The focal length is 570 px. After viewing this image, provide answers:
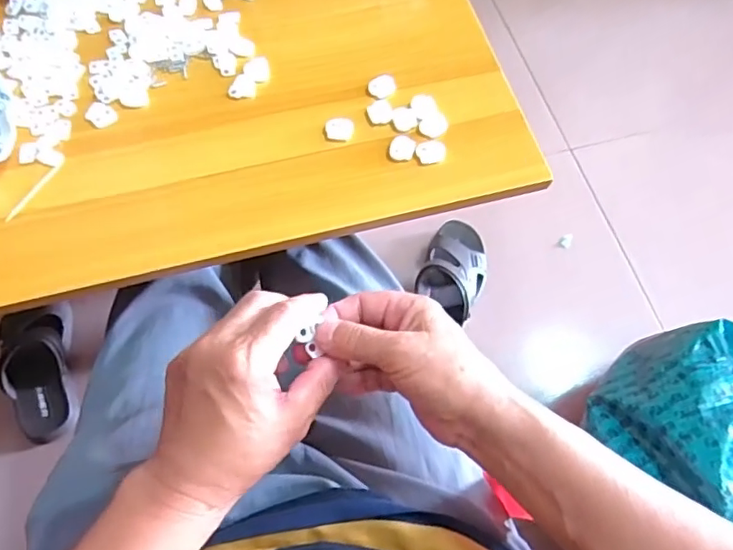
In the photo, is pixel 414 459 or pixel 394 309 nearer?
pixel 394 309

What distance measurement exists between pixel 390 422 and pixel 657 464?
0.35 meters

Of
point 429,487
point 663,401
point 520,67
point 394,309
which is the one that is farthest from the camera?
point 520,67

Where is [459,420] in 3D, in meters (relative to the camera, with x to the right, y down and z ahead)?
(0.055, 0.087, 0.339)

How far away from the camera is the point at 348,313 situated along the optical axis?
39.1cm

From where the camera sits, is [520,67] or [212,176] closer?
[212,176]

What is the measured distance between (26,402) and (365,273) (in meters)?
0.61

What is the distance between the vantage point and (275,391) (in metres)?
0.34

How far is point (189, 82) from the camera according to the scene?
0.50 metres

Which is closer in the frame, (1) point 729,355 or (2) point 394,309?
(2) point 394,309

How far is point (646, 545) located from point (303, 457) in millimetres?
237

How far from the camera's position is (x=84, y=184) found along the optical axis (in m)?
0.47

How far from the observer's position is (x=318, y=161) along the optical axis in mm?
481

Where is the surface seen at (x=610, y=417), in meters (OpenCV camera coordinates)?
(0.283, 0.166, 0.661)

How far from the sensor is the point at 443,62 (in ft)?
1.68

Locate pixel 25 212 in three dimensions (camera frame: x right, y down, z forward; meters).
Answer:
(-0.272, -0.050, 0.455)

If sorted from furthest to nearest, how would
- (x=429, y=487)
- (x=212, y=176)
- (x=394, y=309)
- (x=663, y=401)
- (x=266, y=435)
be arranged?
(x=663, y=401) > (x=212, y=176) > (x=429, y=487) > (x=394, y=309) > (x=266, y=435)

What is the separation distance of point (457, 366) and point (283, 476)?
167 millimetres

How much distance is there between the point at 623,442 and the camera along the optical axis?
63.5cm

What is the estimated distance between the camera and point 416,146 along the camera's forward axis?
473mm

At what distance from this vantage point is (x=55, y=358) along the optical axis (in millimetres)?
834

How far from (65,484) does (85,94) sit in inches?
12.62
